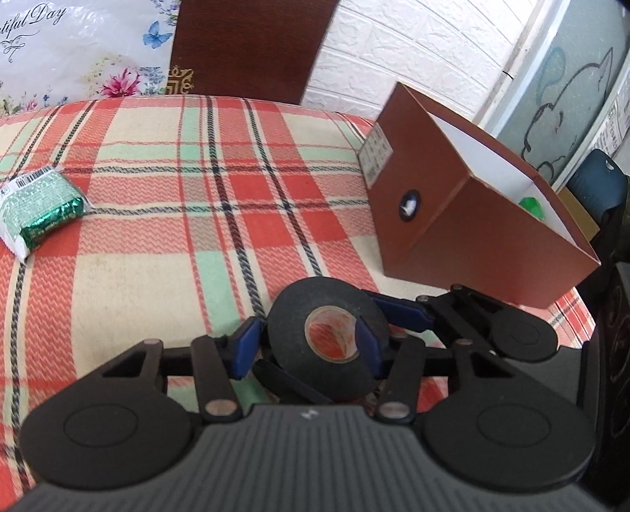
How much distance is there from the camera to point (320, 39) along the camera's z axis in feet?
1.114

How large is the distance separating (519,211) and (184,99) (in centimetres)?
36.7

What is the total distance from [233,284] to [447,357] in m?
0.128

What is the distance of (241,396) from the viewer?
0.429 ft

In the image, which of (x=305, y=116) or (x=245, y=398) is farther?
(x=305, y=116)

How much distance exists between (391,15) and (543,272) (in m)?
0.442

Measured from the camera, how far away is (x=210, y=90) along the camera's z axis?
0.344m

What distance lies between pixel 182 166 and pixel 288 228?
0.109 m

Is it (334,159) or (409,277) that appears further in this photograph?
(334,159)

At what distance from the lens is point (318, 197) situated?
0.854ft

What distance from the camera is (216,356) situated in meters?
0.085

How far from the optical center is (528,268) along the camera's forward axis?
0.214m

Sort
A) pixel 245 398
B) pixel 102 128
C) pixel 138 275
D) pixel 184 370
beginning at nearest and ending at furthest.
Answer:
pixel 184 370 < pixel 245 398 < pixel 138 275 < pixel 102 128

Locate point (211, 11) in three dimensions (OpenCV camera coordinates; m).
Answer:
(-0.118, -0.301, 0.257)

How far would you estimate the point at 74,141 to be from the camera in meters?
0.198

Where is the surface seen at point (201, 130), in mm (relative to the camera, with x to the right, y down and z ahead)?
(-108, -127, 269)

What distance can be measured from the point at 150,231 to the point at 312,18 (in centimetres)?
35.6

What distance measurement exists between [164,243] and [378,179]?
19.8 cm

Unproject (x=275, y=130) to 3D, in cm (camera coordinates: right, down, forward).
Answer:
(-3.5, -13.9, 31.1)

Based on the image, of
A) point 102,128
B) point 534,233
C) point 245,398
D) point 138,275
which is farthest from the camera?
point 102,128

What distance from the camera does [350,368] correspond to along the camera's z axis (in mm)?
139

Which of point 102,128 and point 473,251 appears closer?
point 473,251

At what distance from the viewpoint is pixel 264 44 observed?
0.321 metres
